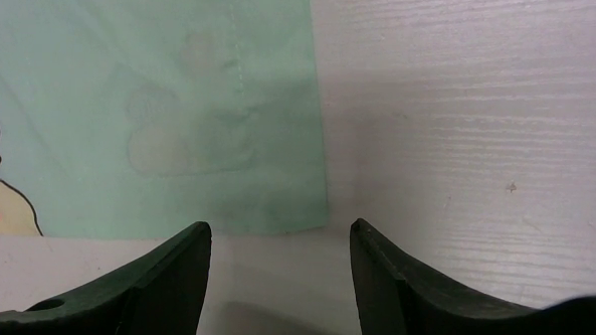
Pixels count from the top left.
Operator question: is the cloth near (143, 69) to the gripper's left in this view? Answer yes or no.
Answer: Yes.
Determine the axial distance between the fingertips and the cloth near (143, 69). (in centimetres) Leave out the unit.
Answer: 5.4
